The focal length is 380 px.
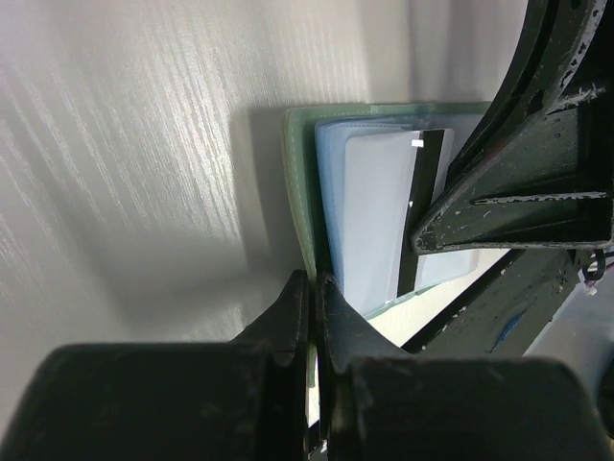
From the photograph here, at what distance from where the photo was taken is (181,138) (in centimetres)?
11.1

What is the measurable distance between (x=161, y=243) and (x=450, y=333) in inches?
8.16

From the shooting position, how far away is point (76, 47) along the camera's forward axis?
9.0cm

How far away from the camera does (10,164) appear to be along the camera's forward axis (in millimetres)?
88

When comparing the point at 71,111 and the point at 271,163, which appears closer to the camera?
the point at 71,111

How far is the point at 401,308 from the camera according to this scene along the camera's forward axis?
0.691 ft

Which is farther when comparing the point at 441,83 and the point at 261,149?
the point at 441,83

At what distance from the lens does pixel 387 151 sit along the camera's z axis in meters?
0.145

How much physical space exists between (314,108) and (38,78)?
81mm

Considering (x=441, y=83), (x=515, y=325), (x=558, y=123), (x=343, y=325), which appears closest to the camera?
(x=343, y=325)

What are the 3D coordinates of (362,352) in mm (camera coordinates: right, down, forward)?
(5, 11, 34)

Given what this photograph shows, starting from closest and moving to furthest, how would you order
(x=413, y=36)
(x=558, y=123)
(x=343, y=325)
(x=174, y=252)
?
(x=343, y=325), (x=174, y=252), (x=558, y=123), (x=413, y=36)

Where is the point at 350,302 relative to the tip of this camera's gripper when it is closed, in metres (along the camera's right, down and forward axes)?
(0.015, 0.011, 0.009)

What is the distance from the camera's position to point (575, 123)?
140 mm

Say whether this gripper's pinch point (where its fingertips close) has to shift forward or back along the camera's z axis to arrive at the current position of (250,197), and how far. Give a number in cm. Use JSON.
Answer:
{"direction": "back", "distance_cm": 1.8}

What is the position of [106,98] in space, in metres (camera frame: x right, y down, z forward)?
(-0.054, -0.035, 0.097)

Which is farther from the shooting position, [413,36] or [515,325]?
[515,325]

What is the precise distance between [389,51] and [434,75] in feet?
0.111

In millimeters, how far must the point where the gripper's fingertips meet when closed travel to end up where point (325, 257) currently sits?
10

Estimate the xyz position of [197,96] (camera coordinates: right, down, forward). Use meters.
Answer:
(-0.034, -0.040, 0.111)

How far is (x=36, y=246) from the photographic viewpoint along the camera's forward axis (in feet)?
0.312

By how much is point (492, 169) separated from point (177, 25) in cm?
12.8

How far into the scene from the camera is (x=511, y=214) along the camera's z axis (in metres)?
0.165

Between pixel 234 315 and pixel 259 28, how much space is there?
99mm

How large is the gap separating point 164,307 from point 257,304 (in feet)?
0.119

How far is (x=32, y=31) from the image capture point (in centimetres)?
8.4

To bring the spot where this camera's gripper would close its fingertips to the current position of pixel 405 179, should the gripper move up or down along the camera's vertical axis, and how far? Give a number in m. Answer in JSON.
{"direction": "up", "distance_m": 0.041}
